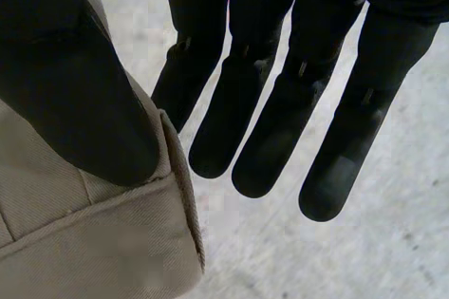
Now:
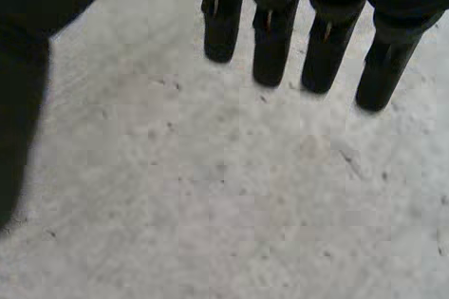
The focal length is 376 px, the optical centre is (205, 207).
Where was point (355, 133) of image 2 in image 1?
[254, 261]
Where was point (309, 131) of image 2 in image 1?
[212, 267]
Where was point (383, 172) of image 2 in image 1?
[284, 292]
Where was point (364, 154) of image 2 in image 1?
[264, 279]
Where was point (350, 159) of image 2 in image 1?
[252, 286]
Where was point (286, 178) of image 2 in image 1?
out of view
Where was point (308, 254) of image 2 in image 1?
out of view
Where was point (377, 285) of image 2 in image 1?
out of view
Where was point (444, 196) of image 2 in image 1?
out of view
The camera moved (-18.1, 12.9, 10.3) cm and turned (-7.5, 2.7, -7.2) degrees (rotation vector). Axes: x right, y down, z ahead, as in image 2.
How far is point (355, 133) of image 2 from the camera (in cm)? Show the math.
In image 1: (254, 261)
Lens distortion: small
Without the rotation = (254, 261) rotated by (7.5, -2.7, 7.2) degrees = (232, 216)
Parallax in x = 232 − 355 = -123 px
Pixels from centre = 232 − 205 = 27 px
Depth = (focal length × move right − pixels from centre × move ahead) / parallax = (376 × (-18.1) − 27 × 10.3) / (-123) = (-6805.6 − 278.1) / (-123) = -7083.7 / (-123) = 57.6 cm
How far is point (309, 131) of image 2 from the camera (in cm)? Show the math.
In image 1: (212, 267)
Lens distortion: small
Without the rotation = (212, 267) rotated by (7.5, -2.7, 7.2) degrees = (190, 217)
Parallax in x = 190 − 309 = -119 px
Pixels from centre = 190 − 205 = -15 px
Depth = (focal length × move right − pixels from centre × move ahead) / parallax = (376 × (-18.1) − (-15) × 10.3) / (-119) = (-6805.6 − (-154.5)) / (-119) = -6651.1 / (-119) = 55.9 cm
